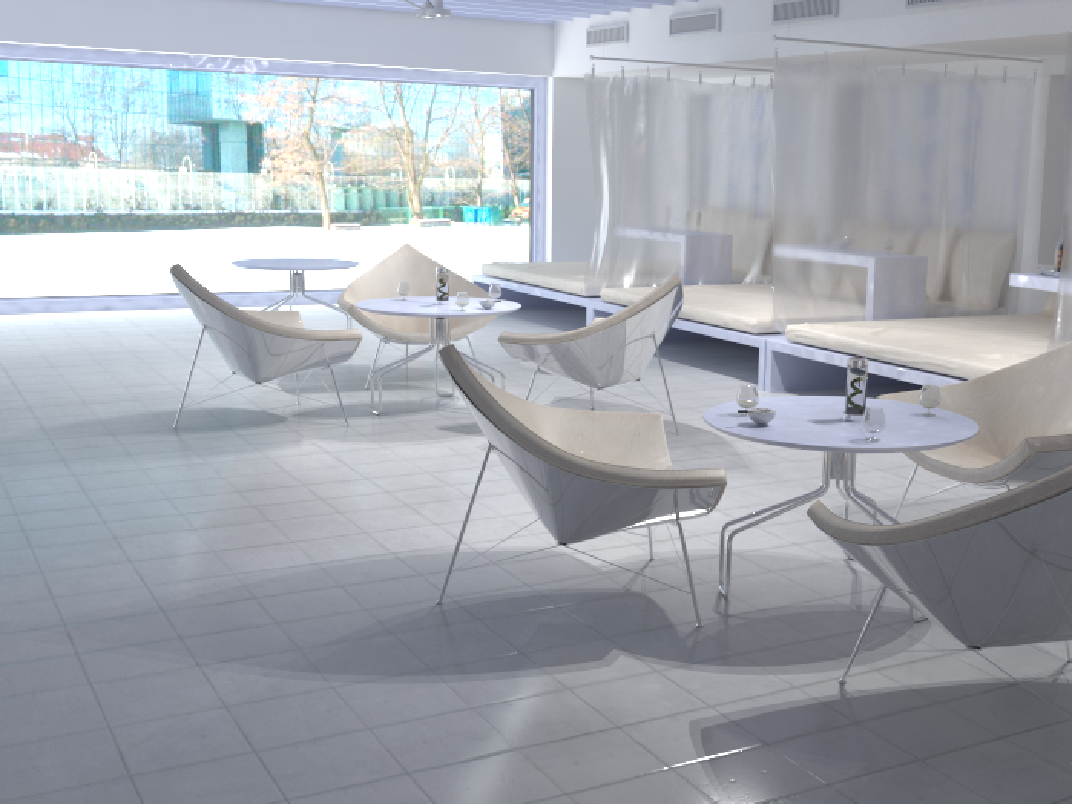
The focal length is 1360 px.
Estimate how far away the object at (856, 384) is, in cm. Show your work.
Endpoints: (856, 355), (855, 419)
Actual span ~ 19.1 cm
Apparent span = sqrt((856 - 855)**2 + (419 - 355)**2) = 64 px
Depth = focal length * actual span / apparent span = 1360 * 19.1 / 64 = 405.9 cm
